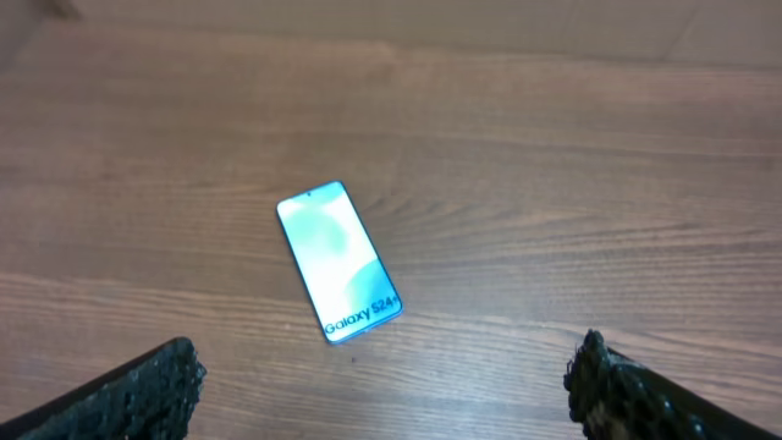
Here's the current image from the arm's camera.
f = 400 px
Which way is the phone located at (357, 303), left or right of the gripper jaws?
Left.
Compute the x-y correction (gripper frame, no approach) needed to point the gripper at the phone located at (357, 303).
3.1 centimetres left, then 15.4 centimetres down.
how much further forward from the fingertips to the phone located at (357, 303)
~22.0 centimetres.
